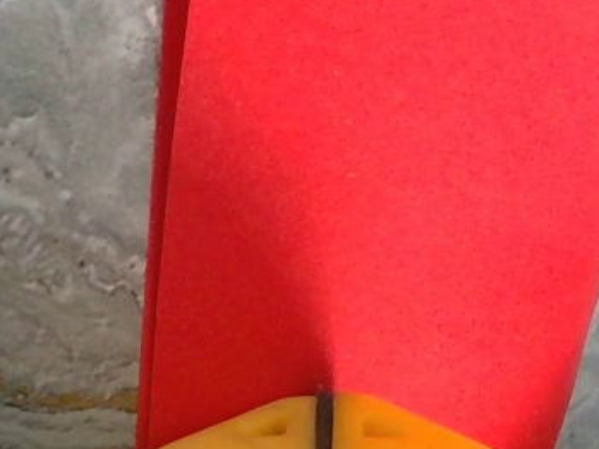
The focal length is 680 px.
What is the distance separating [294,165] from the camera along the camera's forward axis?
77mm

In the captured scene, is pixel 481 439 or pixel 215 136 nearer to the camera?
pixel 215 136

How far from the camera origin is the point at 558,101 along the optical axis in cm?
10.9

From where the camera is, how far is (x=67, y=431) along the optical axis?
0.070 metres

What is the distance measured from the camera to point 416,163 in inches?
3.56

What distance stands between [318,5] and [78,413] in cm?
5.0

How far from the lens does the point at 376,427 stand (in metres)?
0.081

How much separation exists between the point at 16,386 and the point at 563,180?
0.094 m

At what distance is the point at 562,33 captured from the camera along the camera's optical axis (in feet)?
0.336

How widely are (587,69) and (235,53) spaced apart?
0.232ft

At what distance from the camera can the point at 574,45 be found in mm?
106

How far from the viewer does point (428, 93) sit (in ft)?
0.287

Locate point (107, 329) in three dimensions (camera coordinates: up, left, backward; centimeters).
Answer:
(-1.1, 2.0, -7.0)

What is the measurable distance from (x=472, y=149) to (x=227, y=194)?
0.042 m

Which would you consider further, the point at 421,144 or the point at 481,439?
the point at 481,439

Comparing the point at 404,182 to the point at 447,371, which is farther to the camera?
the point at 447,371

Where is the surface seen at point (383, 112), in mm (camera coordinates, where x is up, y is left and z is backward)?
(14, -10, -83)
